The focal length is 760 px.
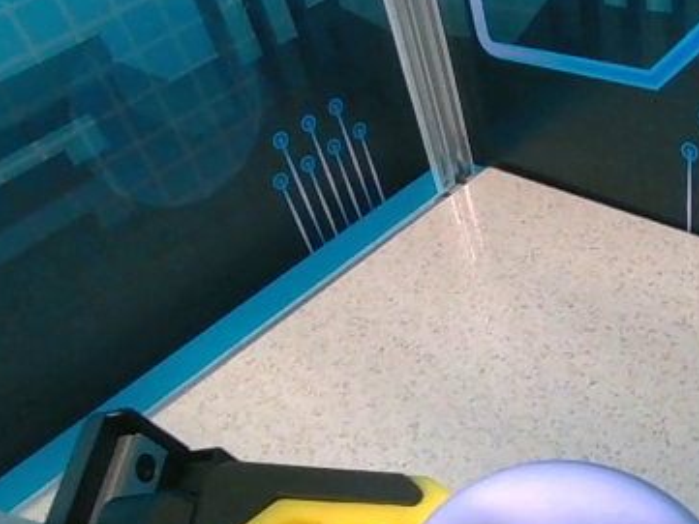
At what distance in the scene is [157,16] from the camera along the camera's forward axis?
696 millimetres

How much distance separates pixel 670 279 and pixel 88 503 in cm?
61.0

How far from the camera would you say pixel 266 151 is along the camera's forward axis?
0.802 meters

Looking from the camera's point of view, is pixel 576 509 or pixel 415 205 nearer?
pixel 576 509

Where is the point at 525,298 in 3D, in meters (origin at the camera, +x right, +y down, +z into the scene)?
(0.164, 0.034, 0.694)

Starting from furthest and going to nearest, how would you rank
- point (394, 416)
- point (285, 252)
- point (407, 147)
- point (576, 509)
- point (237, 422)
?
1. point (407, 147)
2. point (285, 252)
3. point (237, 422)
4. point (394, 416)
5. point (576, 509)

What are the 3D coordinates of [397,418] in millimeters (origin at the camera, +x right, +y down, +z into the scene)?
(41, 131, 627)

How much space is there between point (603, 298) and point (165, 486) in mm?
566

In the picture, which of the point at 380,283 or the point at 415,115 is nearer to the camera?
the point at 380,283

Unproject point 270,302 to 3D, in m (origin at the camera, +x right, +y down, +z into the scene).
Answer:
(-0.082, 0.044, 0.825)

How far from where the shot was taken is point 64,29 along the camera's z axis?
2.156ft

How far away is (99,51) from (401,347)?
361mm

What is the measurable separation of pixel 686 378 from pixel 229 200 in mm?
472

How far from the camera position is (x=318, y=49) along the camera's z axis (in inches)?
31.46

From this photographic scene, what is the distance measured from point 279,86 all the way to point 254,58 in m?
0.039

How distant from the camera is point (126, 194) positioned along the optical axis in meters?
0.730

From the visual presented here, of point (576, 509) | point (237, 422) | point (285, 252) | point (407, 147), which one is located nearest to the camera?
point (576, 509)

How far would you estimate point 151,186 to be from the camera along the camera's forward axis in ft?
2.431

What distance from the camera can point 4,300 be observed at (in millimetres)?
696

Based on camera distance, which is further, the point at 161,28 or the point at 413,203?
the point at 413,203

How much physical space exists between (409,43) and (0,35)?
400 millimetres

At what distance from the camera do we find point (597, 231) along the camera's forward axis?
0.739 m

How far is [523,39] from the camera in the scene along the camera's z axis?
75.0 cm
